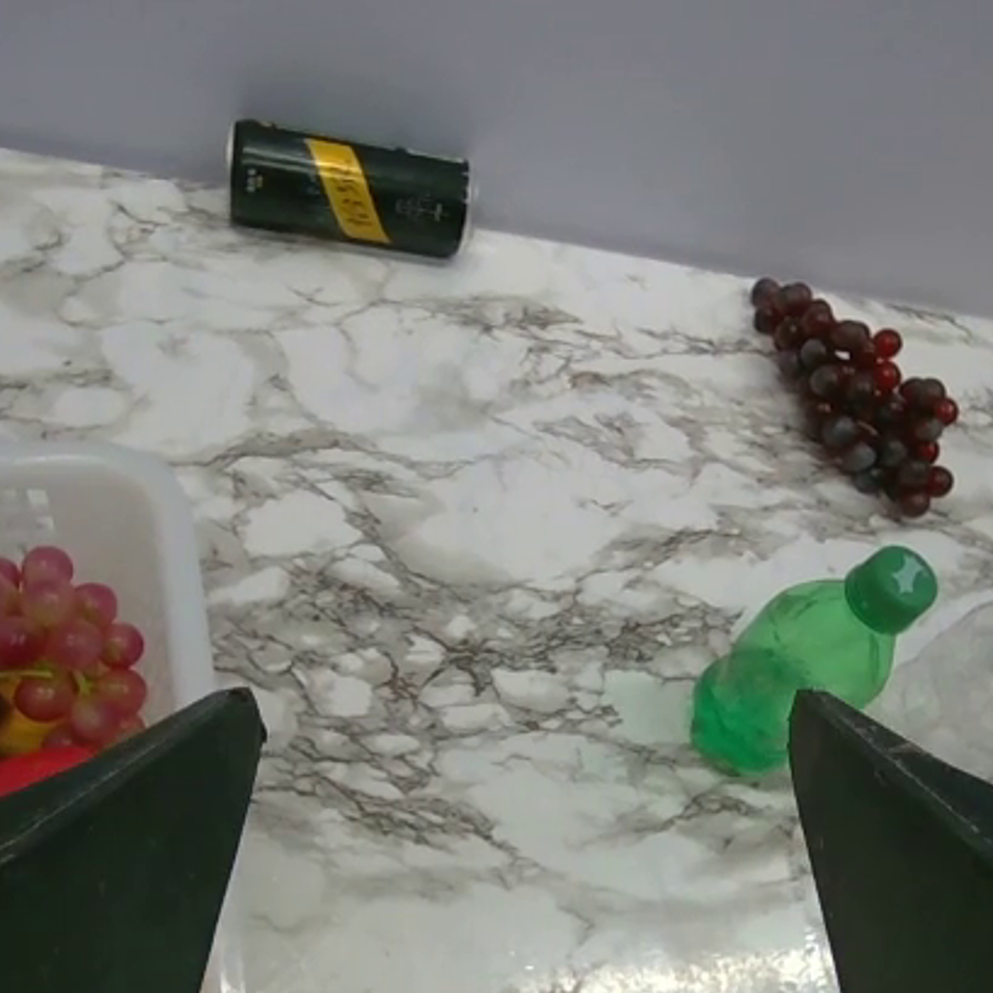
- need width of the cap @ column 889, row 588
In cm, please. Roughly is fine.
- Approximately 3 centimetres.
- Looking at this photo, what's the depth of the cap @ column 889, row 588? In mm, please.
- 364 millimetres from the camera.
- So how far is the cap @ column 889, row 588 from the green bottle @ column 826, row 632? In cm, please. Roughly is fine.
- They're about 4 centimetres apart.
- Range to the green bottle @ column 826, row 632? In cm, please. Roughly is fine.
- The depth is 39 centimetres.
